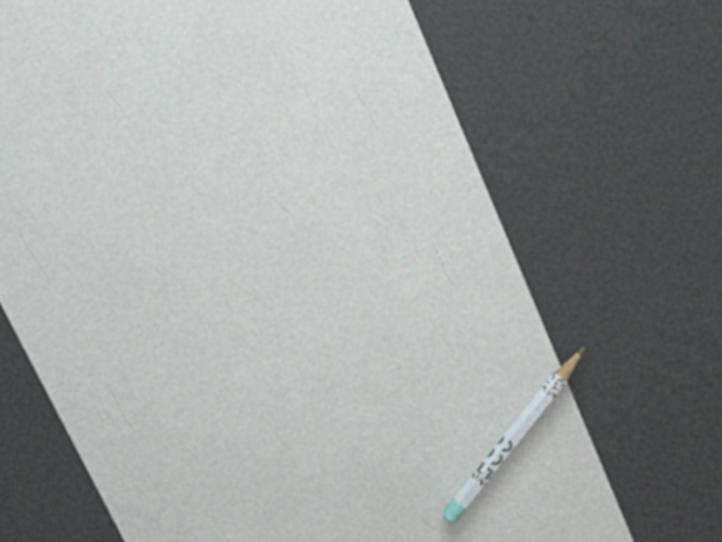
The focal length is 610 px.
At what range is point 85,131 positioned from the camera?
0.249m

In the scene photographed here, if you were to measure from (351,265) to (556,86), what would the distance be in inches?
4.36

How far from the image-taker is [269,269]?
25.4 centimetres

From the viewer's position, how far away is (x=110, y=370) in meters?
0.259

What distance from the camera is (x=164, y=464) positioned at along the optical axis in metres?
0.264

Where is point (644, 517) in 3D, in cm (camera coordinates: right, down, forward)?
(12.5, 10.9, 26.6)

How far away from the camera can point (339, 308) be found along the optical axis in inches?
10.07

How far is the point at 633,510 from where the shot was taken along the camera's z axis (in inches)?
10.45

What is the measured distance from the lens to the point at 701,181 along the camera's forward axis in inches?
9.83

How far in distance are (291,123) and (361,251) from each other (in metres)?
0.059

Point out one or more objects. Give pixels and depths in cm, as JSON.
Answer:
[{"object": "pencil", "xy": [510, 440], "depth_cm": 25.4}]

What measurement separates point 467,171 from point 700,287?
0.111 m

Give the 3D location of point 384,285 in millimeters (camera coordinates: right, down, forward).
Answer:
(10, 6, 255)

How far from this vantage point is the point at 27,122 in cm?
24.9

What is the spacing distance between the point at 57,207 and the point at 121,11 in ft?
0.273
